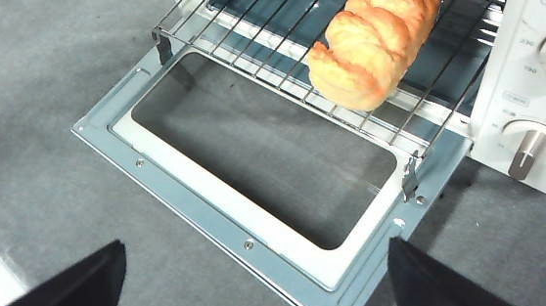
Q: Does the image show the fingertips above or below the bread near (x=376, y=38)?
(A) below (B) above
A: A
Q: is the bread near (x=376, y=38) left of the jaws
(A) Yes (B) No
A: B
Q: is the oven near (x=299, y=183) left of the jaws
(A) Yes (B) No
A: B
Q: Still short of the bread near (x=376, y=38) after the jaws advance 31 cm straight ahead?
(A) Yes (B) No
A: B
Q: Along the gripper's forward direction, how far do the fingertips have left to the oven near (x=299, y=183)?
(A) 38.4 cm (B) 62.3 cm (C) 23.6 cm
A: C
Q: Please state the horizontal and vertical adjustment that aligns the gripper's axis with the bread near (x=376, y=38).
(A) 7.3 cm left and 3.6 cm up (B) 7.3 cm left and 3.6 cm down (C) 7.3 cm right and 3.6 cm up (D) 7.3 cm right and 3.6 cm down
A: C
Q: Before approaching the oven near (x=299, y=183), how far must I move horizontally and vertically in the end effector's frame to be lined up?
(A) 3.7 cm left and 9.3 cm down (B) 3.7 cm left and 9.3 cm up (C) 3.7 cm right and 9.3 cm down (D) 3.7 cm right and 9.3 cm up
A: C
